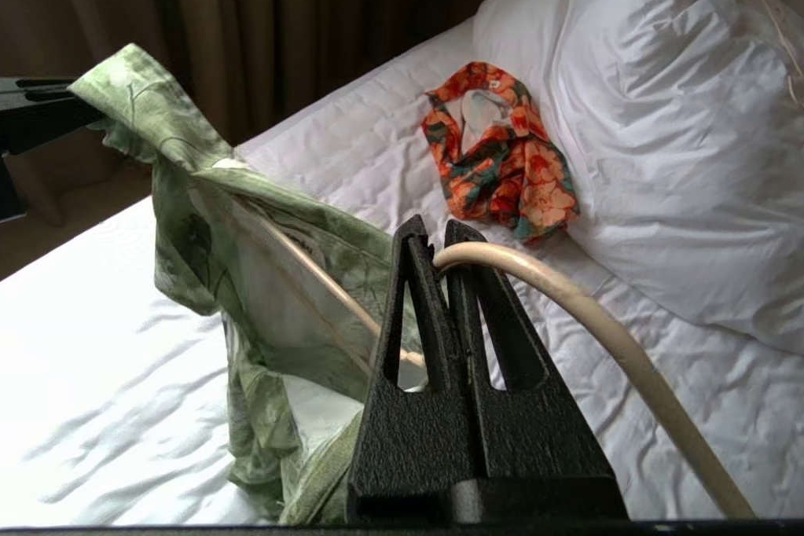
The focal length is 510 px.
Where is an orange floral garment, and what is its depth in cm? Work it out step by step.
Pixel: (507, 181)
Opposite edges: (442, 184), (544, 129)
Span in the image = sqrt((544 - 442)^2 + (184 - 129)^2) = 116 px
Actual span: about 22.3 cm
Depth = focal length * actual span / span in the image = 510 * 22.3 / 116 = 98.0 cm
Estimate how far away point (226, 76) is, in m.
1.463
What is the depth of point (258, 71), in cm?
156.8
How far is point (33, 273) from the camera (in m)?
0.773
